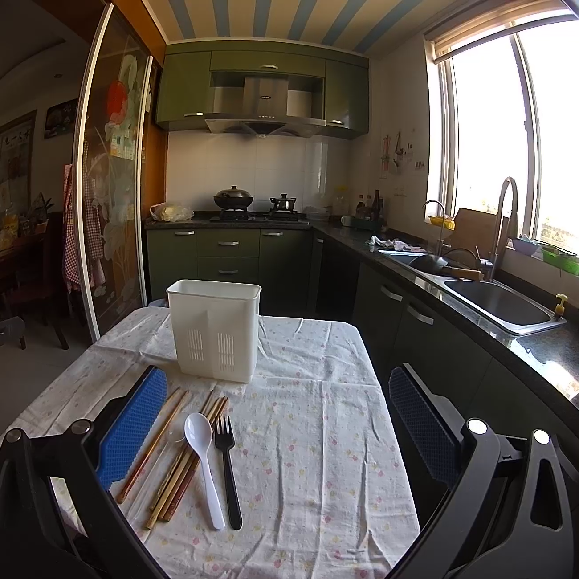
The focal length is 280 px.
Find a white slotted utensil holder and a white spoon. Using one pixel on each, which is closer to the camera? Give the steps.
White slotted utensil holder: pixel (213, 330), depth ≈ 41.3 cm
White spoon: pixel (201, 459), depth ≈ 28.0 cm
Depths: 28.0 < 41.3
Answer: white spoon
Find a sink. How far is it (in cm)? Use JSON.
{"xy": [500, 303], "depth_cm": 76.8}
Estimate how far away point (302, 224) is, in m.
2.02
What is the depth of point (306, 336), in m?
0.61
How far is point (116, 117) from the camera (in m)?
1.16
